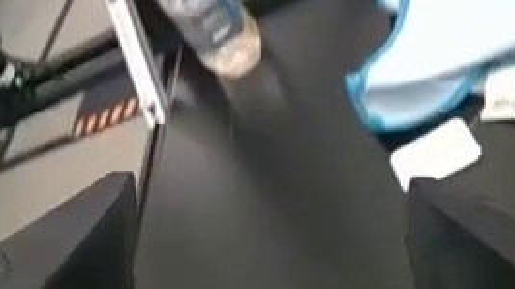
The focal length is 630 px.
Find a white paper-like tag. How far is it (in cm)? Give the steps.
Position in the image: (444, 152)
Edges: (397, 174), (473, 136)
Apparent span = √((473 - 397)² + (174 - 136)²) = 85 px
Actual span ≈ 5.2 cm
Depth = focal length · actual span / apparent span = 630 · 5.2 / 85 = 38.5 cm
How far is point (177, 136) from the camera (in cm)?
56.2
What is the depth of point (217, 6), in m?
0.536
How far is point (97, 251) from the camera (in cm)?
7.9
